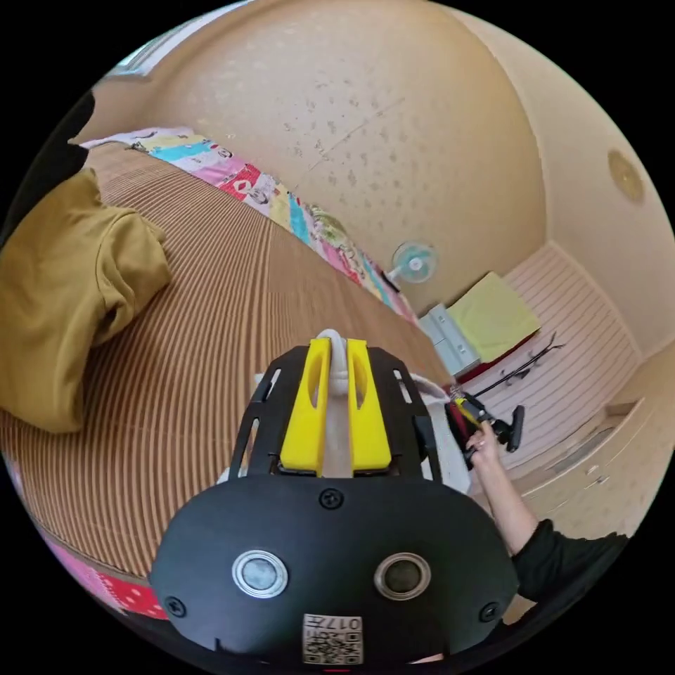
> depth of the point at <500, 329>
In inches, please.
92 in
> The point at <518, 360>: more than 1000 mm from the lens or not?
yes
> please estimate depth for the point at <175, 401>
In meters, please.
0.21 m
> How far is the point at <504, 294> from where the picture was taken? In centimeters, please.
237 cm
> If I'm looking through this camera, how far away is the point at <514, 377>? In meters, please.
2.33 m
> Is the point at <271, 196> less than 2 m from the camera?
yes
